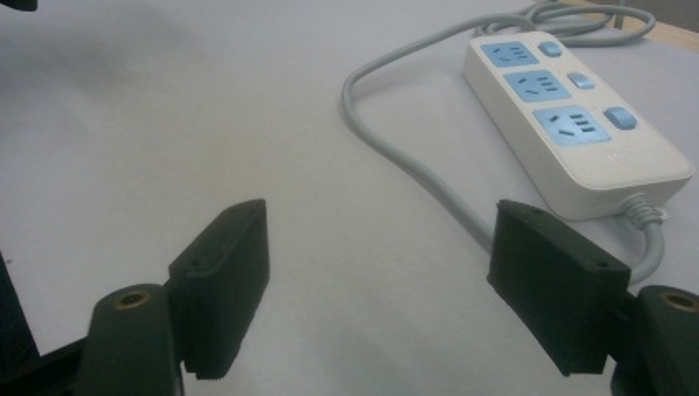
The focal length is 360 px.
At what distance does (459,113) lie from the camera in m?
0.27

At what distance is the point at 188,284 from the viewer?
6.5 centimetres

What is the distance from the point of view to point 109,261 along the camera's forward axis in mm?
195

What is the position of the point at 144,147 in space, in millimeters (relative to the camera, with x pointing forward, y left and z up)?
(253, 145, 36)

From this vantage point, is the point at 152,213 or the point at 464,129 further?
the point at 464,129

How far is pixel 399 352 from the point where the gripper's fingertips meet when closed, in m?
0.08

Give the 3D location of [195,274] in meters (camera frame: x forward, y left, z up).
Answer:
(0.065, 0.028, -0.014)

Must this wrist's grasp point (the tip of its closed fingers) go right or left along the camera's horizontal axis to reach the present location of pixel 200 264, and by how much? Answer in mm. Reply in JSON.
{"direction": "left", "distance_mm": 37}

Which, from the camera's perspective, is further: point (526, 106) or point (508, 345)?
point (526, 106)

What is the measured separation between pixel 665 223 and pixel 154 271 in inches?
11.35

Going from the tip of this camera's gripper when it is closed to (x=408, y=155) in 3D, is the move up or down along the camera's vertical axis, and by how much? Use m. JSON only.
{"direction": "up", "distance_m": 0.034}

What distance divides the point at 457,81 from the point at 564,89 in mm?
83

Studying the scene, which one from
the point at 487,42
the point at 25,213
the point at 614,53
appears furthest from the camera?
the point at 614,53

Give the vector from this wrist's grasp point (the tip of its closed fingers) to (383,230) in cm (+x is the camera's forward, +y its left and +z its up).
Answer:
(9.3, -1.1, -1.2)

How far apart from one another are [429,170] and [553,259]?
0.15 metres

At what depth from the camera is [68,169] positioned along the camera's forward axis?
0.786 ft

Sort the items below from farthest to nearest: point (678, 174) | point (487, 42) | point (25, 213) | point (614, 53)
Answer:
1. point (614, 53)
2. point (487, 42)
3. point (25, 213)
4. point (678, 174)

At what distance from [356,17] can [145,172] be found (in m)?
0.26

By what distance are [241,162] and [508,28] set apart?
0.29 m

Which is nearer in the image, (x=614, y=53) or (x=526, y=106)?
(x=526, y=106)

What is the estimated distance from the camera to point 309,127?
26.2 cm

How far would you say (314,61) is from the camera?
0.32 metres

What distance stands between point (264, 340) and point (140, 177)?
14.4 centimetres

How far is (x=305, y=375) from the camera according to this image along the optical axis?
0.520 feet

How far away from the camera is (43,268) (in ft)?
0.64

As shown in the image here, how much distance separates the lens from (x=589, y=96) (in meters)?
0.23

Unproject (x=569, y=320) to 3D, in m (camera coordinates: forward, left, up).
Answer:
(0.072, -0.045, -0.025)
